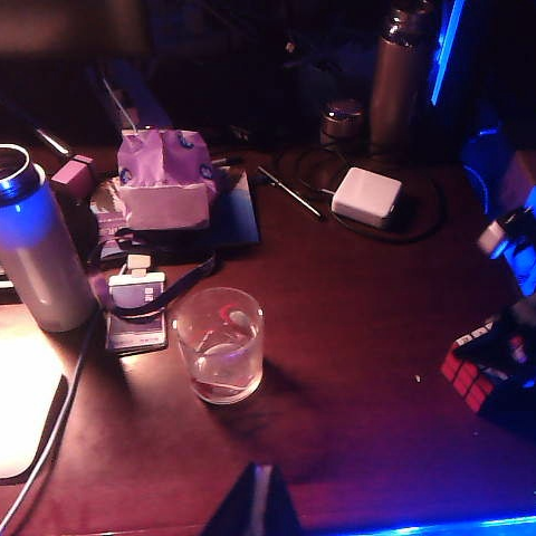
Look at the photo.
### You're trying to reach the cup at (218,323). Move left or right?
Left.

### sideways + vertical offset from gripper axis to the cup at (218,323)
Left 88 millimeters and down 217 millimeters.

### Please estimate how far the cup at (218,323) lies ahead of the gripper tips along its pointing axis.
Around 356 millimeters.

